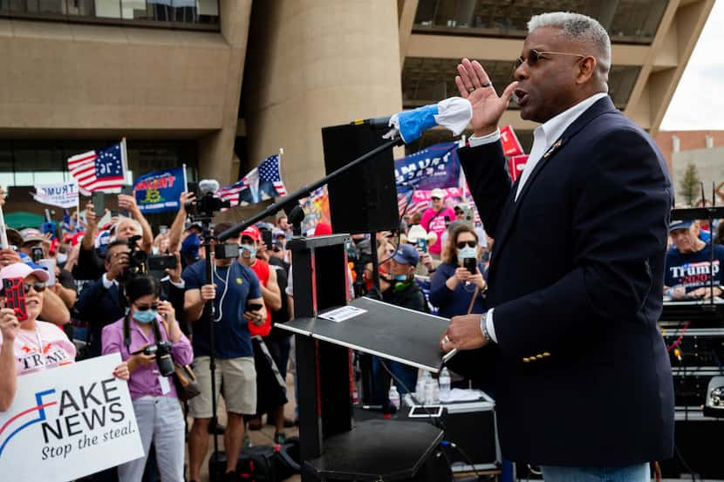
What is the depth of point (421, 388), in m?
5.52
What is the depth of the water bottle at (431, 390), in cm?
535.9
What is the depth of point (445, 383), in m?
5.80
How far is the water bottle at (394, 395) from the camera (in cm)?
575.4
